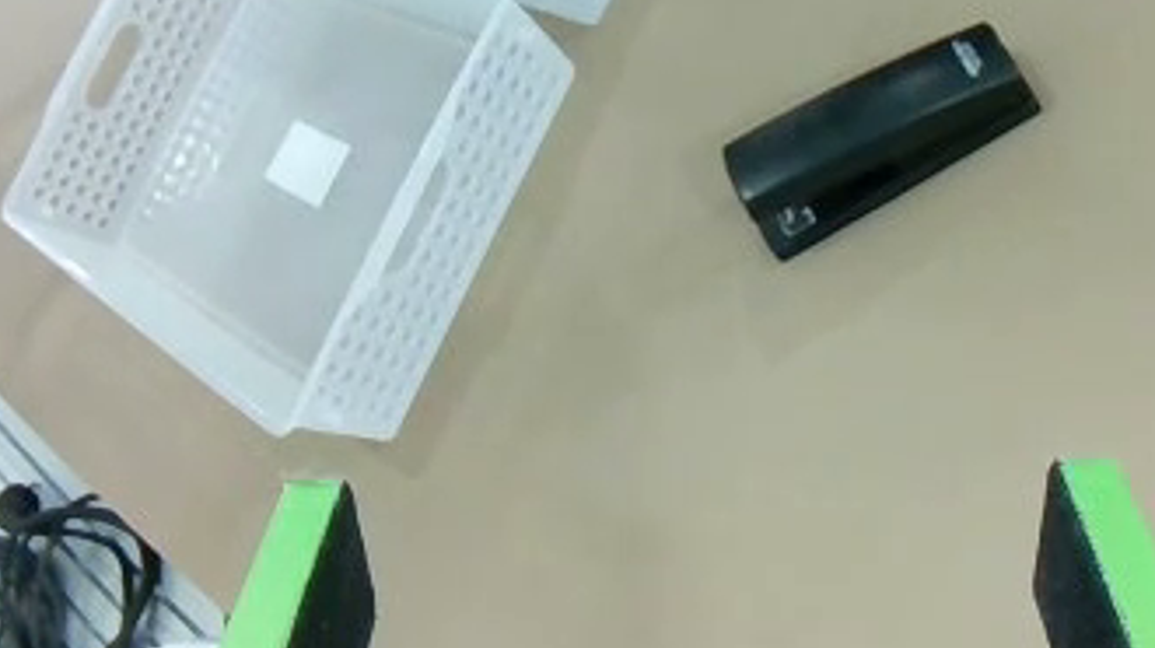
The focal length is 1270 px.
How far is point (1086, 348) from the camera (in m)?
0.43
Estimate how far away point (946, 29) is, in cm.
50.5
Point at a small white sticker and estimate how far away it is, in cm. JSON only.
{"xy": [313, 159], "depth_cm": 64.6}
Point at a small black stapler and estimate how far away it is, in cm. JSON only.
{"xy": [866, 141], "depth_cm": 45.6}
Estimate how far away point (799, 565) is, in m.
0.45
